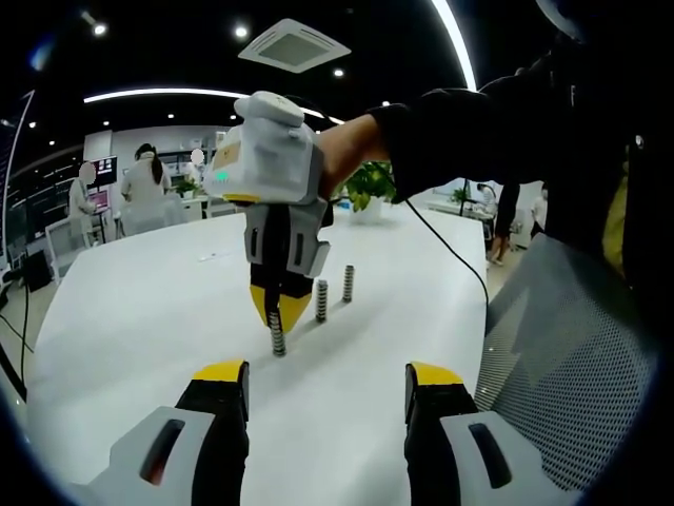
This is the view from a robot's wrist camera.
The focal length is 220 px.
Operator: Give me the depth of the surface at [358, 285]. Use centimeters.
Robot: 40.6 cm
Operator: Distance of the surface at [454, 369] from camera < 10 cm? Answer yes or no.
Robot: No
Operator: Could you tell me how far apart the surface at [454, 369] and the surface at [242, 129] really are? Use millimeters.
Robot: 299 mm
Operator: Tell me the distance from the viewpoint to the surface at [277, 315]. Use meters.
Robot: 0.213 m
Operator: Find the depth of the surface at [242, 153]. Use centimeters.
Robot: 11.4 cm
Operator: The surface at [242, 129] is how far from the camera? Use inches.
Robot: 4.5 in
